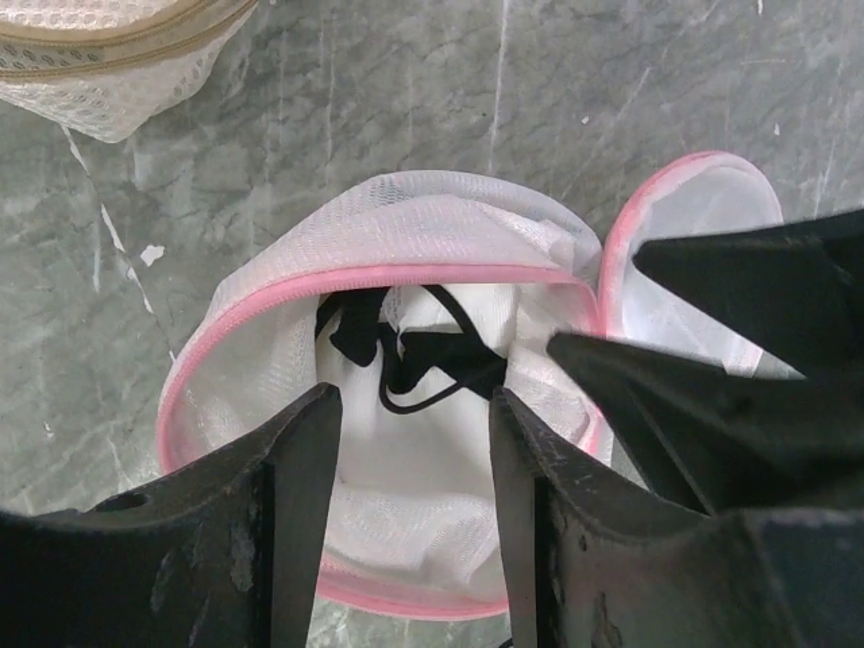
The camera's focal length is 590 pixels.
what's the forward distance to the laundry bag @ (95, 61) from the fingertips along the approach axis
1. 16.1 cm
2. 4.6 cm
3. 8.6 cm
3
If I wanted my jaws lined up with the laundry bag @ (95, 61), how far would I slide sideways?
1. 9.5 cm to the left
2. 9.5 cm to the right
1
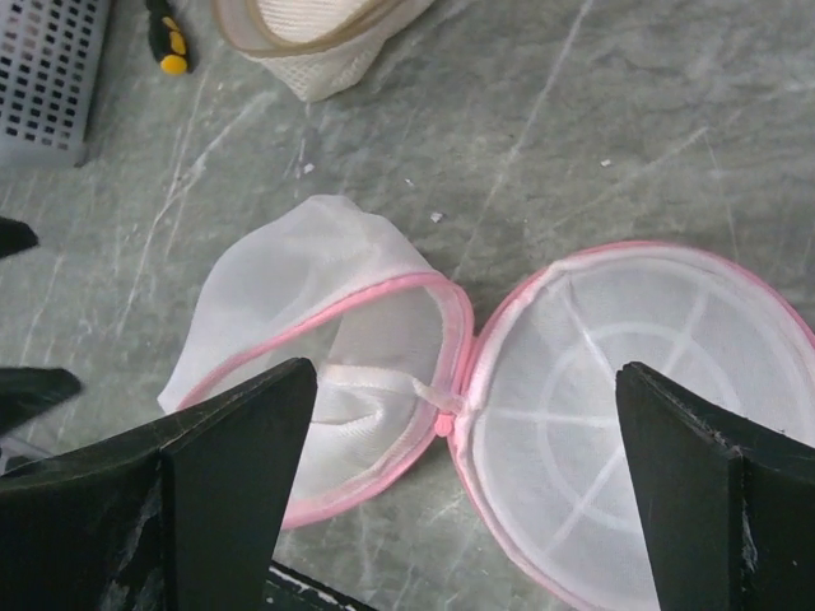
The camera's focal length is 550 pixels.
what's the forward distance to the bag @ (324, 292) from the fingertips along the approach axis
1. 3.9 cm
2. 8.0 cm
2
If I wanted my jaws lined up with the bag @ (324, 292), how far would I slide sideways?
1. 6.7 cm to the left
2. 6.7 cm to the right
1
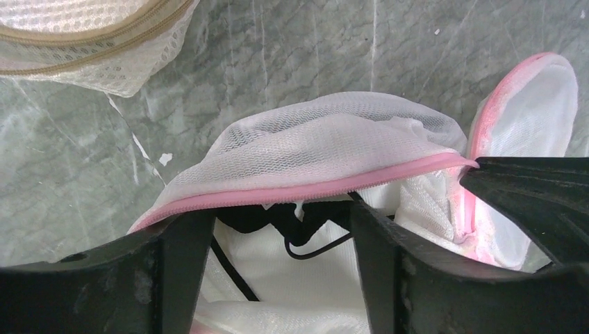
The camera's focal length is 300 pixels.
what's the forward distance to the laundry bag @ (94, 44) from the fingertips along the approach axis
1. 2.6 cm
2. 4.6 cm
3. 14.4 cm
4. 8.1 cm
2
If I wanted my jaws lined up with the laundry bag @ (94, 44), how far would I slide sideways?
1. 8.4 cm to the left
2. 8.4 cm to the right
1
